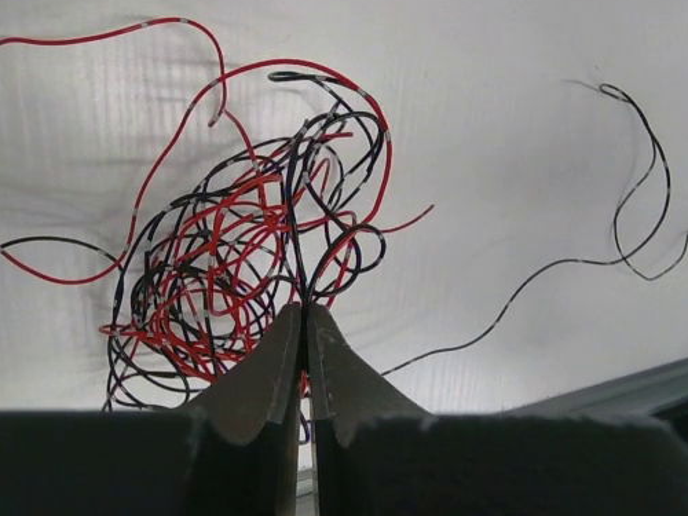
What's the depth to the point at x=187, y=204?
Around 22.2 cm

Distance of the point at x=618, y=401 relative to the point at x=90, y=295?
Around 43.3 cm

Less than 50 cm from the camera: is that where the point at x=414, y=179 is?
Yes

